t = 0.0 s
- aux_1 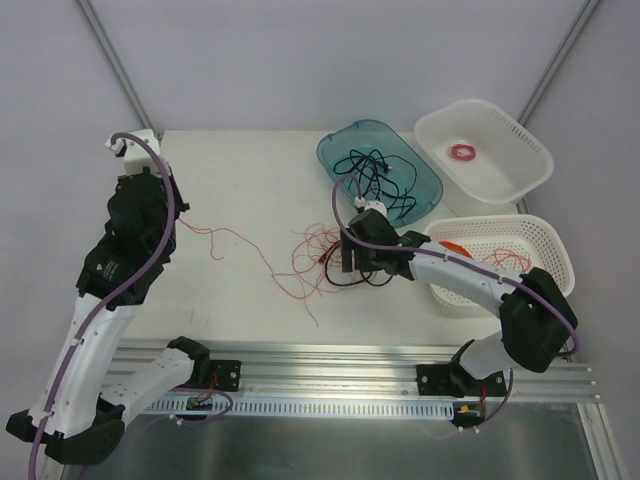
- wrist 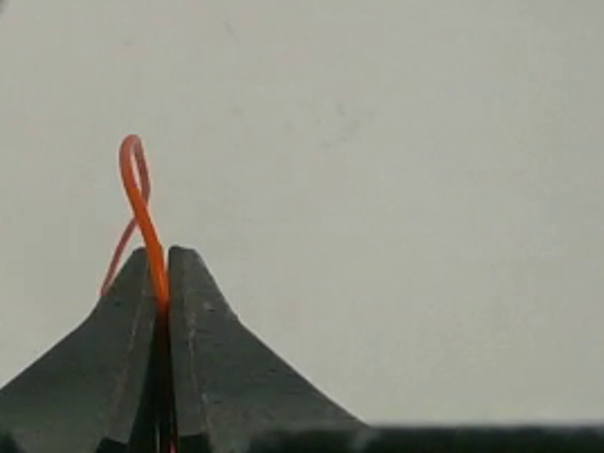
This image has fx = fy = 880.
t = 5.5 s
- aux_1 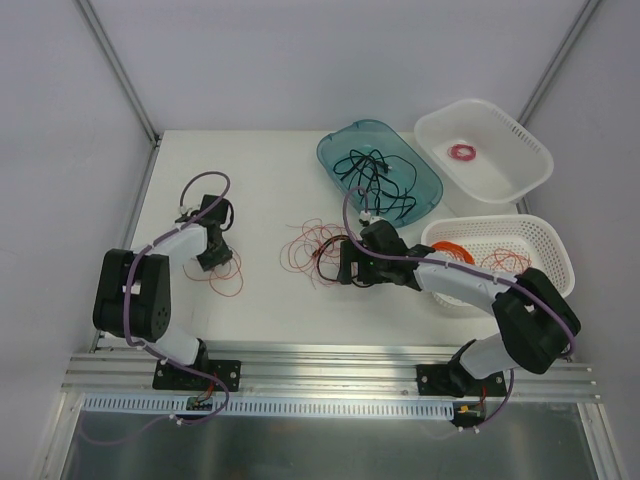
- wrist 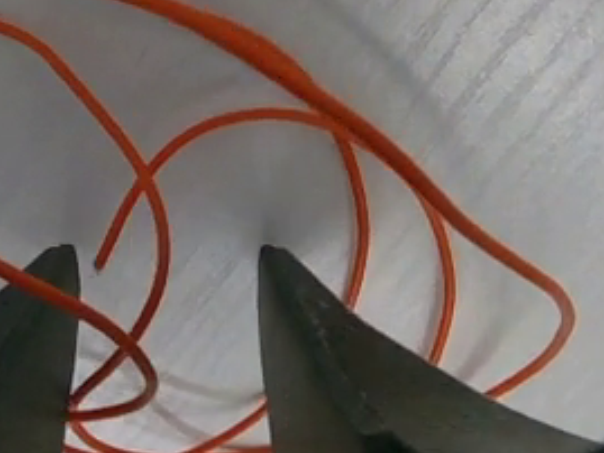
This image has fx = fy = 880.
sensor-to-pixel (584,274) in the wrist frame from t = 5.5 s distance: 16.0cm
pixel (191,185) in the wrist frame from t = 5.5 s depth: 14.7cm
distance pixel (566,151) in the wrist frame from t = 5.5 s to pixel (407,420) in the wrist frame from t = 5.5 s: 8.1cm
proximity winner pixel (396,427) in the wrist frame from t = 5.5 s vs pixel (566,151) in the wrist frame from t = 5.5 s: pixel (396,427) in the wrist frame from t = 5.5 s
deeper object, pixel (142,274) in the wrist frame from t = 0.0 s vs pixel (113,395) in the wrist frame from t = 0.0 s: pixel (142,274) in the wrist frame from t = 0.0 s
